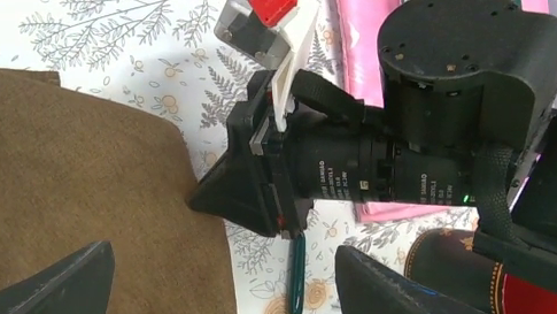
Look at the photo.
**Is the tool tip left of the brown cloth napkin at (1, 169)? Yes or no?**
No

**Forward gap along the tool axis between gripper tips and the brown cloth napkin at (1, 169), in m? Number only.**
0.12

